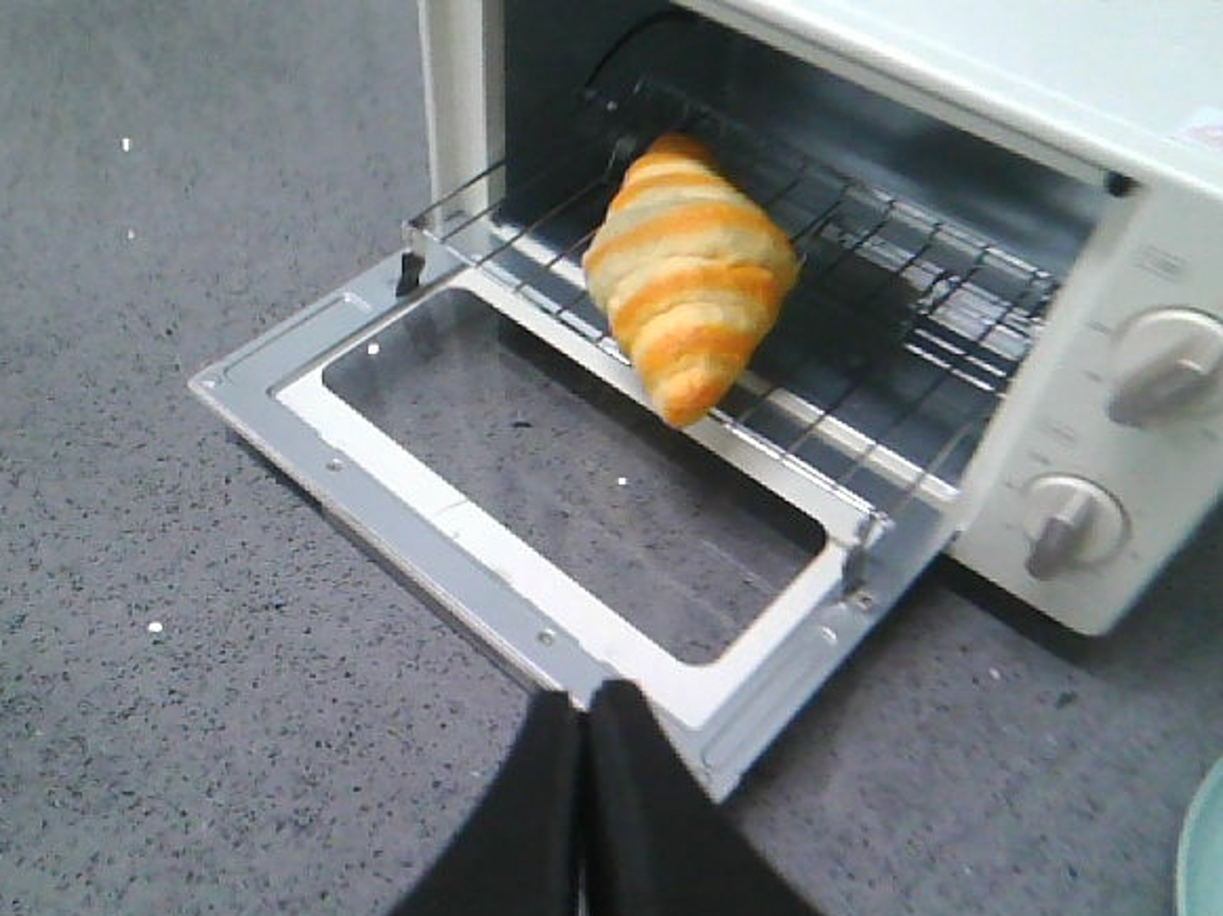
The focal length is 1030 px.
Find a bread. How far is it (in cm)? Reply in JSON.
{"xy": [691, 272], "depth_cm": 38.5}
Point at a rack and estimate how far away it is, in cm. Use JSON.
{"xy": [891, 356], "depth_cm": 47.5}
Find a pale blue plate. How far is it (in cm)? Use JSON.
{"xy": [1219, 843], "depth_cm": 35.9}
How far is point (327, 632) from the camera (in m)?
0.404
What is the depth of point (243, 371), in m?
0.451
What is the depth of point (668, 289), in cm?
38.5
